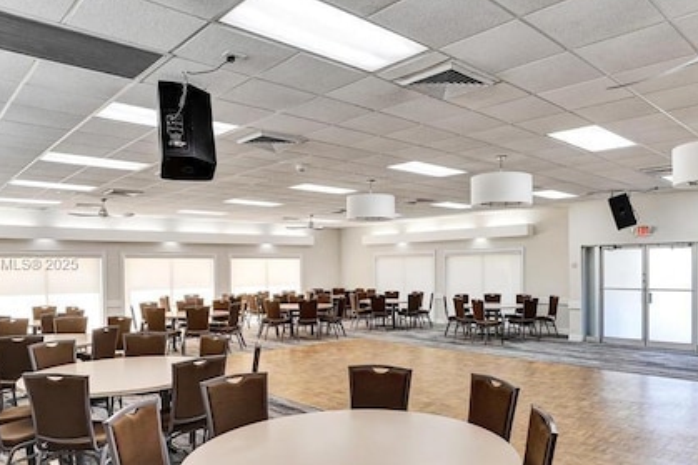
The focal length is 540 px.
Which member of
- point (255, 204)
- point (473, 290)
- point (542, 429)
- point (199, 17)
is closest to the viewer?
point (542, 429)

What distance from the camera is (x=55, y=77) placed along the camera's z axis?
13.8ft

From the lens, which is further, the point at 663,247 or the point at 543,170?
the point at 663,247

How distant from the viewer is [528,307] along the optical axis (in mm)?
11308

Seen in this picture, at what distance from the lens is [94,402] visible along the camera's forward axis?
6804 millimetres

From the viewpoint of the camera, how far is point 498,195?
6.00 m

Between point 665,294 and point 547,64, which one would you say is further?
point 665,294

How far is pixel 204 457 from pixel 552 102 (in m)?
3.94

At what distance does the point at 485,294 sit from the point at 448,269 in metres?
1.65

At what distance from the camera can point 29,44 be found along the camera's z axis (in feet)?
11.7

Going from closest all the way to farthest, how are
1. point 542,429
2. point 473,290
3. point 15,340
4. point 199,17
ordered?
point 542,429, point 199,17, point 15,340, point 473,290

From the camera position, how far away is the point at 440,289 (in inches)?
621

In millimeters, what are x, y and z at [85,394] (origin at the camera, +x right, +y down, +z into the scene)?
(-1696, 1056, 3606)

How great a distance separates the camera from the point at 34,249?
13109mm

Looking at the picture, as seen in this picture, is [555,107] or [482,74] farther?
[555,107]

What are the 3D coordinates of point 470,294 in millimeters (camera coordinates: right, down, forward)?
(3500, 1773, 15134)

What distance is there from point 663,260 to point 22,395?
11038 mm

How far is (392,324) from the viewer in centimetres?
1501

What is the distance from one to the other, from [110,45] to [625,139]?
5201 mm

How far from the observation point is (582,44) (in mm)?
3500

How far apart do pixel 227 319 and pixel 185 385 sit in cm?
763

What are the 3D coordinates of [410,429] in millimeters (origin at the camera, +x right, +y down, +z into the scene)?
(328, 1035, 2767)

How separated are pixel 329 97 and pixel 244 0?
1.62 meters
